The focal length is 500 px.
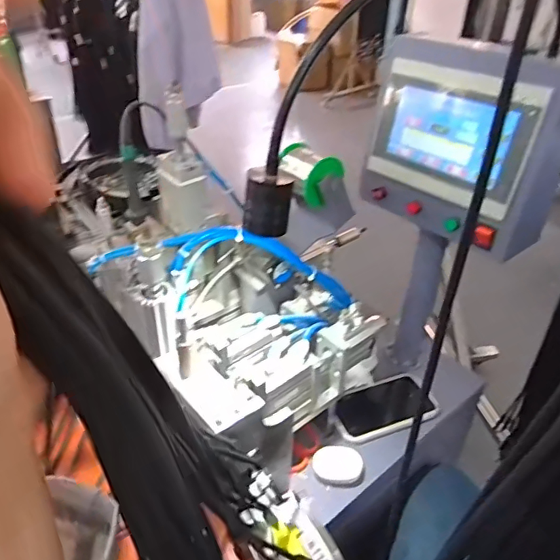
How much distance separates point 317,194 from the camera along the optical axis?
24.12 inches

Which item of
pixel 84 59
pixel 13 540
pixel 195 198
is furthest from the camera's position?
pixel 84 59

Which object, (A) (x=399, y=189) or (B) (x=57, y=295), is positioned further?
(A) (x=399, y=189)

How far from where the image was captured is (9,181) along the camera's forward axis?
9.1 centimetres

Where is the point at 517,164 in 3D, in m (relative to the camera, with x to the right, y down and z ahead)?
(0.259, -0.127, 0.545)

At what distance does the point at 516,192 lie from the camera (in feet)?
1.824

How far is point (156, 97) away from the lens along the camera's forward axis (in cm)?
171.4

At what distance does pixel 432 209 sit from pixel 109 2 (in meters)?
1.844

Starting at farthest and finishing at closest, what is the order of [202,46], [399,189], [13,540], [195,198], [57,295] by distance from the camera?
[202,46] > [399,189] > [195,198] > [57,295] > [13,540]

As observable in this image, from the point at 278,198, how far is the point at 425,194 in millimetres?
286

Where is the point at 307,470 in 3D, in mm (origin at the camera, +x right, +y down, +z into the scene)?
(35, 243, 646)

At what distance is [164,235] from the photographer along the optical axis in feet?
2.029

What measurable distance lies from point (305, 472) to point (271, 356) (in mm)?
176

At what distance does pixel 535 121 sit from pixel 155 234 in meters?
0.445

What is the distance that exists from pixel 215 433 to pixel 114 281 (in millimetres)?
204

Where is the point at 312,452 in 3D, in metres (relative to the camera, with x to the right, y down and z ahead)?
(0.042, 0.226, 0.660)

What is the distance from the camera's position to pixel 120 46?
2004 mm

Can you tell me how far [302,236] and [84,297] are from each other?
28.7 centimetres

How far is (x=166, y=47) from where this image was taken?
5.369 feet

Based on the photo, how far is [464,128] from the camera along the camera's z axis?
58.3 cm

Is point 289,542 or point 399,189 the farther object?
point 399,189

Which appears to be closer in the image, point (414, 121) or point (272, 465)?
point (272, 465)

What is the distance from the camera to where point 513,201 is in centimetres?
55.7
